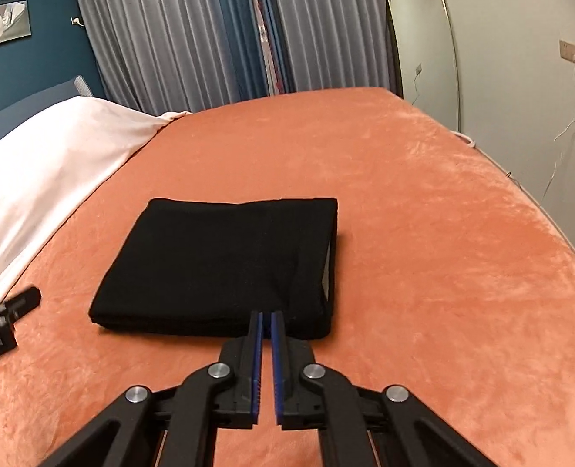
how far between the surface at [189, 285] and the surface at [281, 38]
190.5 cm

What's the range from the camera to the surface at [425, 126]?
67.4 cm

Compute the norm of the vector from the surface at [264, 290] to the surface at [363, 216].
20.5 cm

what depth is the surface at [281, 38] at
151.8 cm

Along the viewing direction, how far away is the surface at [189, 285]?
26.0 cm

